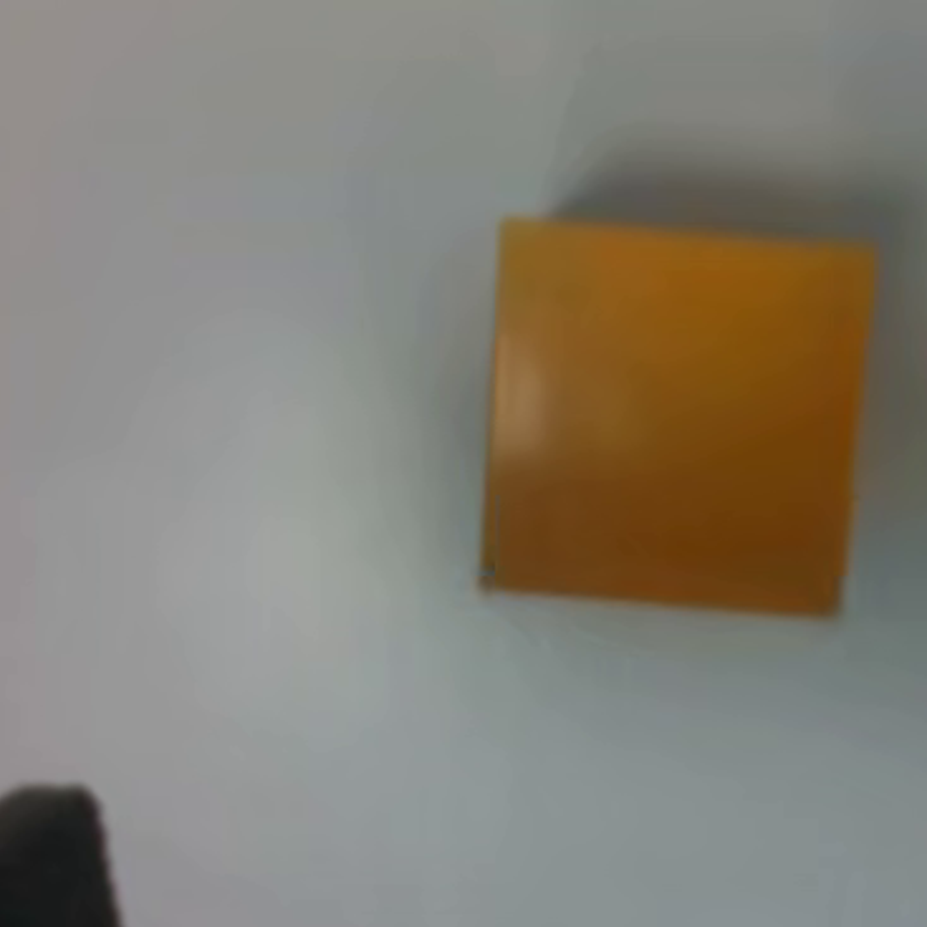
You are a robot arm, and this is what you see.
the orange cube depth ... 159 mm
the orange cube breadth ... 38 mm
